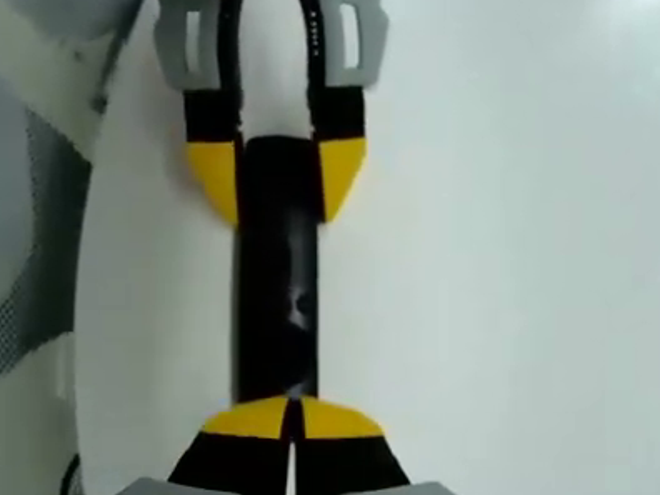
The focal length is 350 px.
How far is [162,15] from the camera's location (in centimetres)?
10.2

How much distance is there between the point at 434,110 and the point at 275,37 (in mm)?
113

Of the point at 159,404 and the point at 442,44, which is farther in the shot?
the point at 442,44

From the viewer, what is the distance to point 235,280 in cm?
16.8

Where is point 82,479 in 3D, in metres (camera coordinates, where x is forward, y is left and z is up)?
(0.137, 0.140, -0.144)

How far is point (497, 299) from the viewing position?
18.6 cm

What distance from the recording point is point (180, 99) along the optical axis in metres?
0.181

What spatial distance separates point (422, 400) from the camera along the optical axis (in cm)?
17.1

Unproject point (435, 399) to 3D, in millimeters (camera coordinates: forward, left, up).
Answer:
(172, -58, -82)

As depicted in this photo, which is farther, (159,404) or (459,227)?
(459,227)

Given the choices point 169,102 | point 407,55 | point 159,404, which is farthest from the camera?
point 407,55

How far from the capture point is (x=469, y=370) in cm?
17.7

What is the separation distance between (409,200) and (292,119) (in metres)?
0.079

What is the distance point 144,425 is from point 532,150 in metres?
0.289

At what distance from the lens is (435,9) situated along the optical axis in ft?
0.731

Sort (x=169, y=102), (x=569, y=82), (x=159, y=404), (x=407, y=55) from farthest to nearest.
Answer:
(x=569, y=82)
(x=407, y=55)
(x=169, y=102)
(x=159, y=404)

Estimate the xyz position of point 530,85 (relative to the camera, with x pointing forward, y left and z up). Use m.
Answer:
(0.220, -0.160, 0.120)

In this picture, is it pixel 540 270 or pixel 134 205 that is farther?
pixel 540 270

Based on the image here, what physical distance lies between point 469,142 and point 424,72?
56mm

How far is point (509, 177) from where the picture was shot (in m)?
0.201

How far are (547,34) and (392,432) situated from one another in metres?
0.347

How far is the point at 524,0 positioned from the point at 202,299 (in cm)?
38.2

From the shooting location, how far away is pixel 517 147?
206 millimetres
